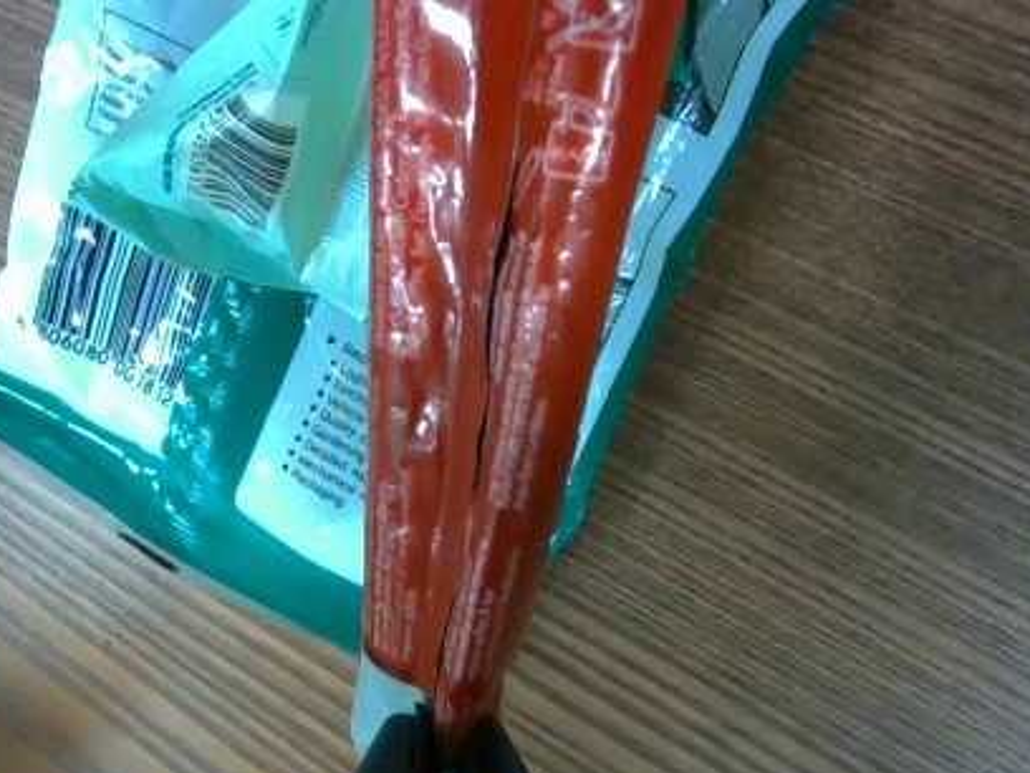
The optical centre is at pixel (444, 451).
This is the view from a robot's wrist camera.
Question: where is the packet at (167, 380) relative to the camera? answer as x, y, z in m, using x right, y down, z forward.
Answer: (-0.058, -0.015, 0.173)

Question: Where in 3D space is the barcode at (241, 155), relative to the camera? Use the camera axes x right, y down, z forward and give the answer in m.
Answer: (-0.028, -0.042, 0.114)

